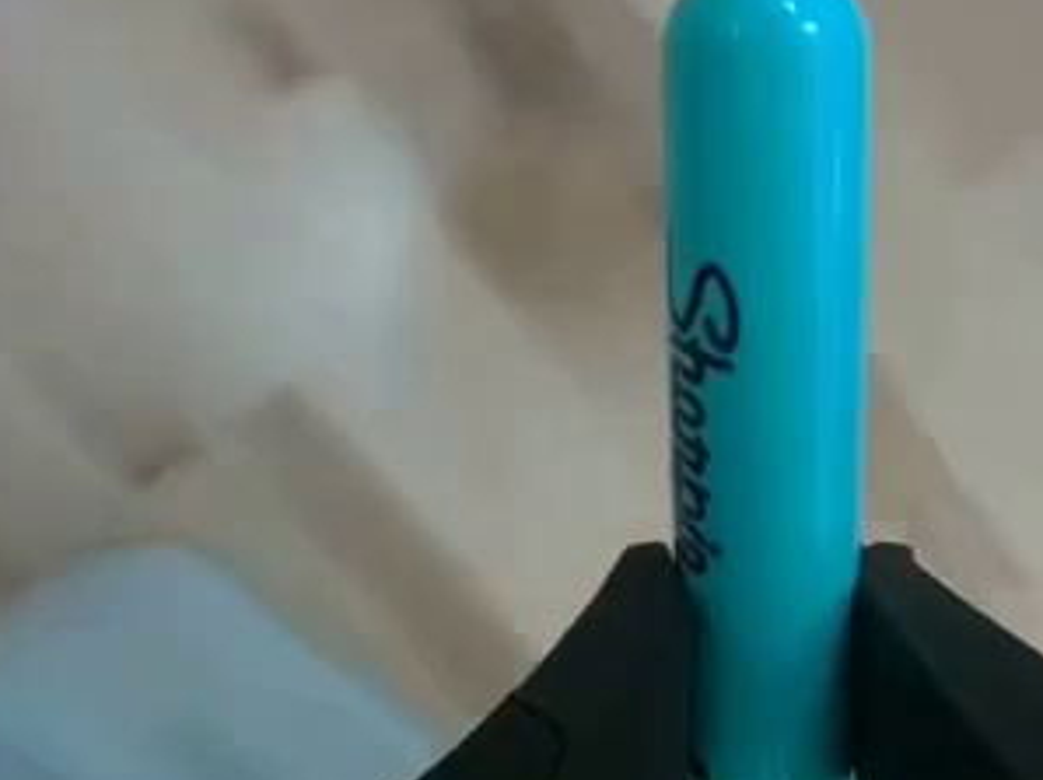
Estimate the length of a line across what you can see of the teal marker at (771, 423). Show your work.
Real size ≈ 1.6 cm
Edges: (673, 423), (866, 423)
Size in the image = 866 − 673 = 193 px
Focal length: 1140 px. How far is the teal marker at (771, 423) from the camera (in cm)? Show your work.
Depth = focal length × real size ÷ size in the image = 1140 × 1.6 ÷ 193 = 9.5 cm
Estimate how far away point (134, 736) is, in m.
0.254
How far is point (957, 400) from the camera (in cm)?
24.6
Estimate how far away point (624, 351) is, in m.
0.240
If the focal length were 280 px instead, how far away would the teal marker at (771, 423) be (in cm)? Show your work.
Depth = focal length × real size ÷ size in the image = 280 × 1.6 ÷ 193 = 2.3 cm
